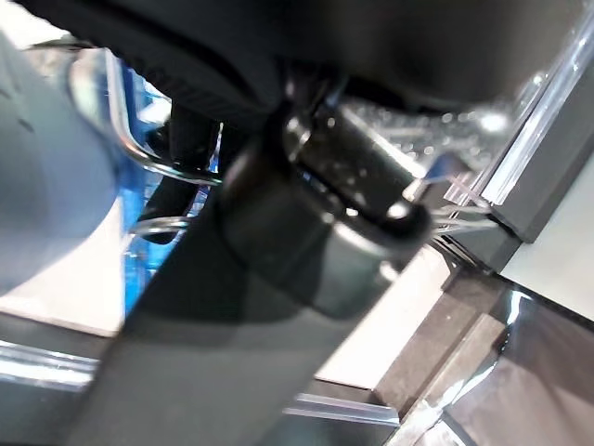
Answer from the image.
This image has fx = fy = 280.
**How much distance separates the camera from point [522, 153]?
A. 0.385 m
B. 0.226 m
C. 1.122 m
D. 0.658 m**
D

**From where this photo was taken, how far away is point [472, 205]?
A. 0.366 m
B. 0.687 m**
B

**Tell me if point [576, 56] is nearer to the camera than 0.25 m.
A. Yes
B. No**
B

**Depth estimate for point [101, 242], please.
A. 0.875 m
B. 0.542 m**
B

**Point [522, 122] is how far from the camera?
A. 0.655 m
B. 0.320 m
C. 0.458 m
D. 0.224 m**
A

**Let me know the depth of point [102, 330].
A. 0.597 m
B. 1.122 m**
A

**Please compute the straight-line distance between point [522, 153] and point [101, 242].
A. 1.567 m
B. 2.626 m
C. 0.935 m**
C

